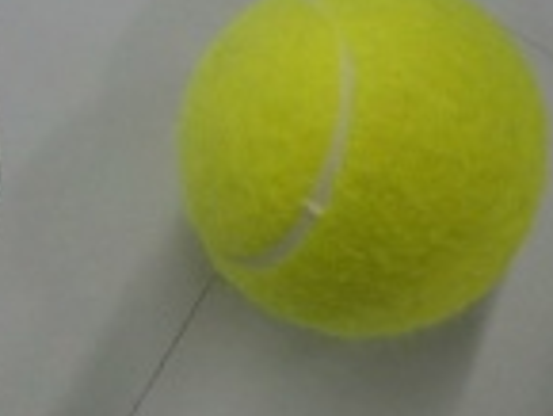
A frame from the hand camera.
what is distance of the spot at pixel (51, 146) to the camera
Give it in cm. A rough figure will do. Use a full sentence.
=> The spot at pixel (51, 146) has a depth from the camera of 18cm.
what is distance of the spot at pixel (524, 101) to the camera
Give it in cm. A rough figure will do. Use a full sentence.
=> The spot at pixel (524, 101) has a depth from the camera of 14cm.
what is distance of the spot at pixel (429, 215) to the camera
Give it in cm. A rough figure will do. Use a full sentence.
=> The spot at pixel (429, 215) has a depth from the camera of 12cm.
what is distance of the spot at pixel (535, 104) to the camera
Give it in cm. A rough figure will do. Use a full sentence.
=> The spot at pixel (535, 104) has a depth from the camera of 14cm.
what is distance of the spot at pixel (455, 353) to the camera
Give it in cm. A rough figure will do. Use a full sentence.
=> The spot at pixel (455, 353) has a depth from the camera of 18cm.
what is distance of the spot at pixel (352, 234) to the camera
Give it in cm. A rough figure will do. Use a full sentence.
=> The spot at pixel (352, 234) has a depth from the camera of 12cm.
